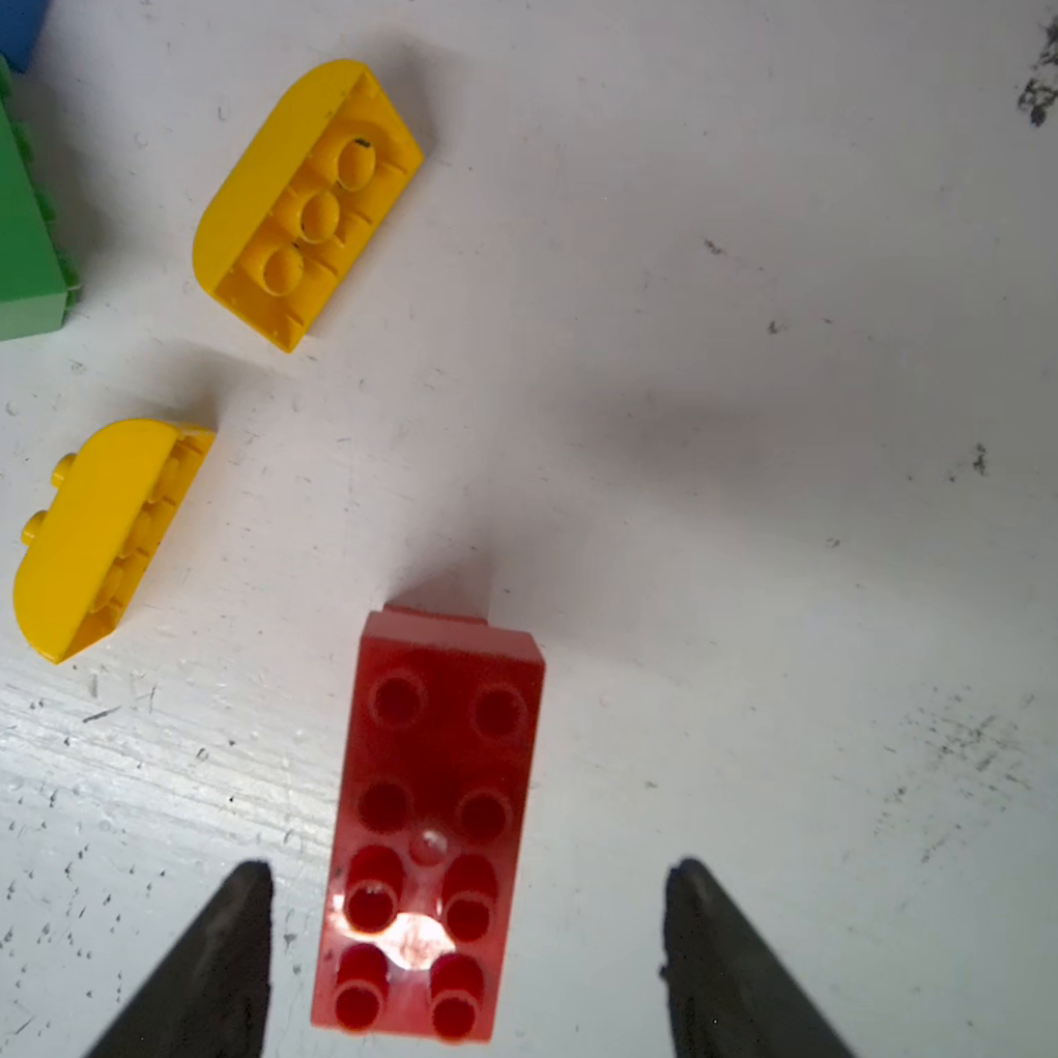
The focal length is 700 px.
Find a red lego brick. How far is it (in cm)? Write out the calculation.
Location: (451, 678)
Endpoints: (338, 814), (519, 840)
Span in pixels = sqrt((519 - 338)^2 + (840 - 814)^2) = 183 px
True span: about 3.1 cm
Depth = focal length * true span / span in pixels = 700 * 3.1 / 183 = 11.9 cm
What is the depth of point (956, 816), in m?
0.227
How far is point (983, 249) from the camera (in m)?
0.215
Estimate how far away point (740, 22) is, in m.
0.206
